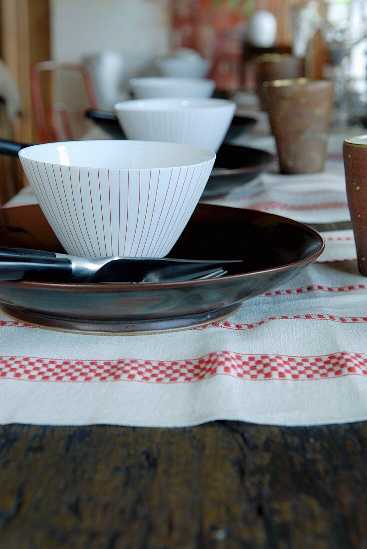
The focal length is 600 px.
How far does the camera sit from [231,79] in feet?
11.1

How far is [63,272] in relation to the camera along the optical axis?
36 centimetres

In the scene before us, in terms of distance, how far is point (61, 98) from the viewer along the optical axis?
3746 mm

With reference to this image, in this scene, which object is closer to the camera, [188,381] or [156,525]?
[156,525]

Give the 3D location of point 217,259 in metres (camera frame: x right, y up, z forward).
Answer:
(0.03, 0.01, 0.46)

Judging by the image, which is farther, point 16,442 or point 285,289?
point 285,289

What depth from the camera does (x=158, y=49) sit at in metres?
3.62

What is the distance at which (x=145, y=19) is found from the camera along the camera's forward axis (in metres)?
3.56

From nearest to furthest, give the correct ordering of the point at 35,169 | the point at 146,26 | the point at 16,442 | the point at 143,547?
the point at 143,547 → the point at 16,442 → the point at 35,169 → the point at 146,26

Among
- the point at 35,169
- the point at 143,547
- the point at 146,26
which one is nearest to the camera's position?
the point at 143,547

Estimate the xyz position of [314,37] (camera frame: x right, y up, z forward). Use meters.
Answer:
(0.55, 0.98, 2.50)

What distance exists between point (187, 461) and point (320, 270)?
29 cm

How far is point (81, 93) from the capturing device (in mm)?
3721

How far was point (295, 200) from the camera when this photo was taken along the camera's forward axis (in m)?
0.76

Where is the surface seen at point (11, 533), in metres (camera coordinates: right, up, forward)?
(-0.06, -0.10, 0.22)

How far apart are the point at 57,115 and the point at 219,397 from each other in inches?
140

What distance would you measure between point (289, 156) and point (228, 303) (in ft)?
1.97

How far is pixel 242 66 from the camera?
2463 millimetres

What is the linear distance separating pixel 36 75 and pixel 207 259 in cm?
202

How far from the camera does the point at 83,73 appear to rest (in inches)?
104

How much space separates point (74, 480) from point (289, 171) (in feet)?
2.42

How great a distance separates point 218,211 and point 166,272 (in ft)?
0.51

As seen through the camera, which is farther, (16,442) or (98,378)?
(98,378)
